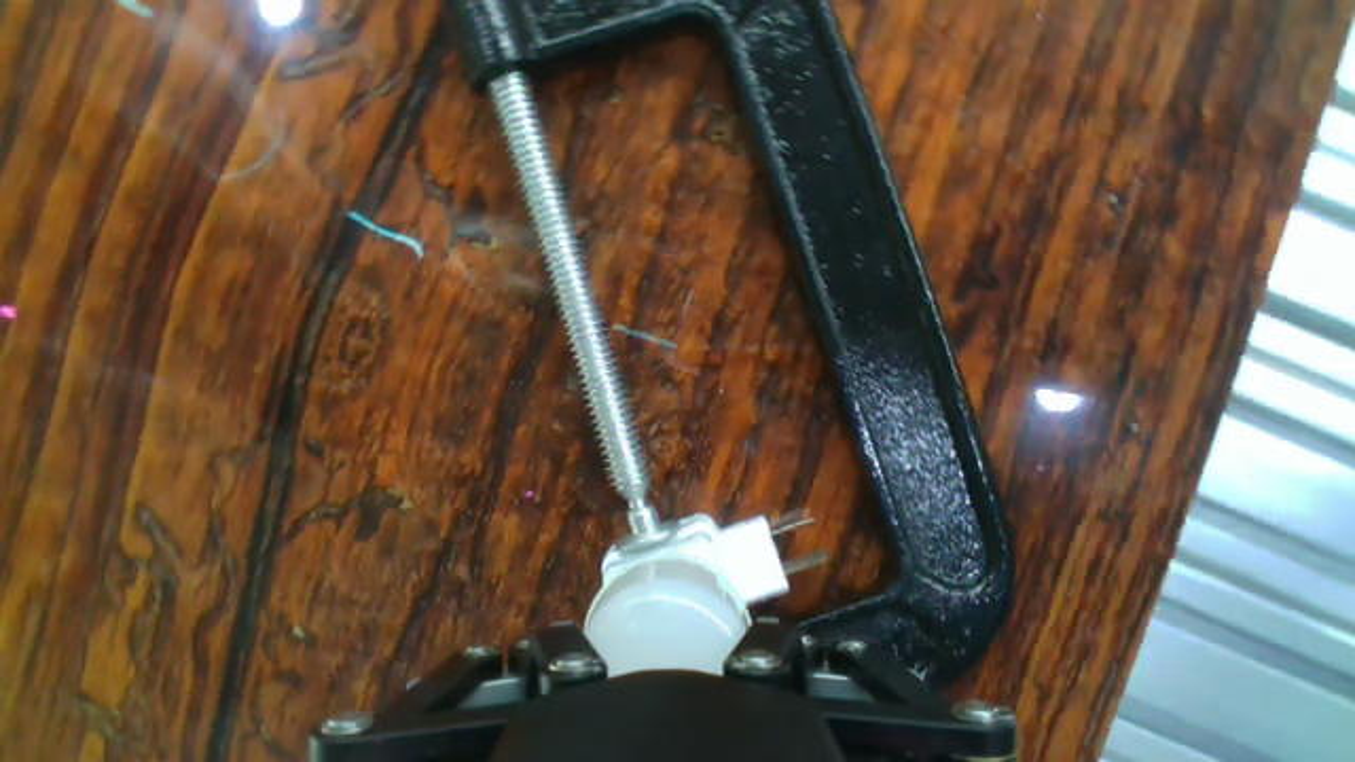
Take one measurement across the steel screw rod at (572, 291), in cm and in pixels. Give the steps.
True size ≈ 16.4 cm
Edge pixels: (504, 73), (641, 511)
Size in the image = √((641 - 504)² + (511 - 73)²) = 459 px
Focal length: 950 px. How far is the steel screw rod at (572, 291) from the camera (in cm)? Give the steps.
Distance = focal length × true size / size in the image = 950 × 16.4 / 459 = 33.9 cm
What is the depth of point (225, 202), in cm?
36.7
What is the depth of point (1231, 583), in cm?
35.8
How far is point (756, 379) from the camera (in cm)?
36.1
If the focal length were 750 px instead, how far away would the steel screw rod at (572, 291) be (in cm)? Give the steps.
Distance = focal length × true size / size in the image = 750 × 16.4 / 459 = 26.8 cm
